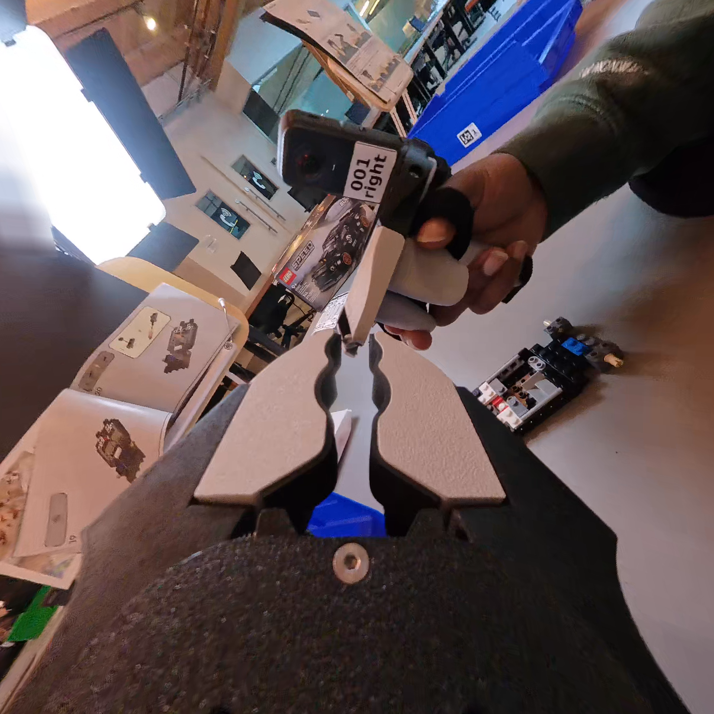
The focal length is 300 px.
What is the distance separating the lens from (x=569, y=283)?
25.2cm

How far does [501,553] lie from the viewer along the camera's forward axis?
0.054 meters

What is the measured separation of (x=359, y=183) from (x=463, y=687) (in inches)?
9.90

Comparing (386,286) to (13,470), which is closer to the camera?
(386,286)

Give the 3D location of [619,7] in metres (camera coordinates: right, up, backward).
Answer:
(0.408, 0.542, -0.465)

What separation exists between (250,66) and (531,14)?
6163 millimetres

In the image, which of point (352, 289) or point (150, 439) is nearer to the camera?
point (352, 289)

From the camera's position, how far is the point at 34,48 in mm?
389

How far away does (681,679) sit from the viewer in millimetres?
115

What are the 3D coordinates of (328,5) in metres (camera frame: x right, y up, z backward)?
(-0.092, 1.154, -0.984)

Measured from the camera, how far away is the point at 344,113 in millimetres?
4935

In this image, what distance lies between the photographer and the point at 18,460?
333mm

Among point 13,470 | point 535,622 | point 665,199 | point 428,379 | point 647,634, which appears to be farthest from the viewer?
point 13,470

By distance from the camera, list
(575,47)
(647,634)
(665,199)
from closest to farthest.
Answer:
1. (647,634)
2. (665,199)
3. (575,47)

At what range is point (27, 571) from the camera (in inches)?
12.57

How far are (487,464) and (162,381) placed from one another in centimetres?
44.1

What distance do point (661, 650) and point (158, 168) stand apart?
81.1cm

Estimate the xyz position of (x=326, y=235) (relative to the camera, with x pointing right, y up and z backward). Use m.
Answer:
(-0.070, 0.276, -0.682)

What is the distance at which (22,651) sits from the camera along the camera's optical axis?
1.430 metres

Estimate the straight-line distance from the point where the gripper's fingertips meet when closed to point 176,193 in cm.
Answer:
66.7

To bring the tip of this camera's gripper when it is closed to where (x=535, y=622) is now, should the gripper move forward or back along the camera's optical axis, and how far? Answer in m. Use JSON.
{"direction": "back", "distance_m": 0.100}

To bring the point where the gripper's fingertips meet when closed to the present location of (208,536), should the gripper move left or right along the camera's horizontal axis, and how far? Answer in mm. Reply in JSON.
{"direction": "left", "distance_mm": 26}

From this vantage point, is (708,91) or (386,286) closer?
(386,286)

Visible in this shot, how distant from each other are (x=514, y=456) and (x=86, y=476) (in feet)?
1.455

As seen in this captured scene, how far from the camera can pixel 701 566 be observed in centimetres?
12.6

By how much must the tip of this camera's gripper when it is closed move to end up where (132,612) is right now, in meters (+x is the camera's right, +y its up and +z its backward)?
(-0.031, -0.046, 0.100)

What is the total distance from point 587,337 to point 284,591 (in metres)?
0.249
